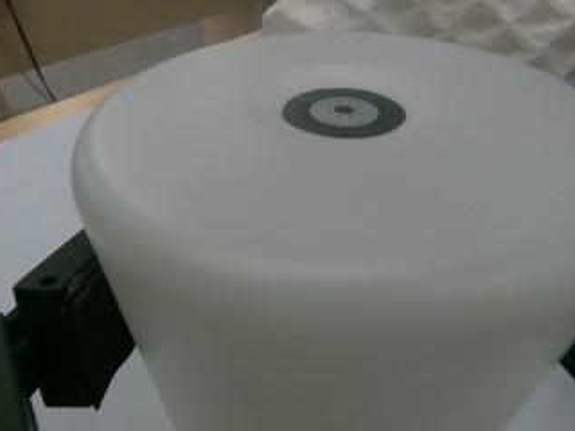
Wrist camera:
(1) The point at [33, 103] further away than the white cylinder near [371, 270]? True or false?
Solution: true
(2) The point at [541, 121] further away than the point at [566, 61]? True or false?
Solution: false
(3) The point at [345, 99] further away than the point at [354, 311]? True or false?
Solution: true
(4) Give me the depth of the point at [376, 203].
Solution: 4.9 centimeters, roughly.
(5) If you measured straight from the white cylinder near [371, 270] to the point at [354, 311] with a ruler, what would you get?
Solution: 0.5 centimeters
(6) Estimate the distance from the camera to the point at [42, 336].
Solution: I'd say 6.7 centimeters.
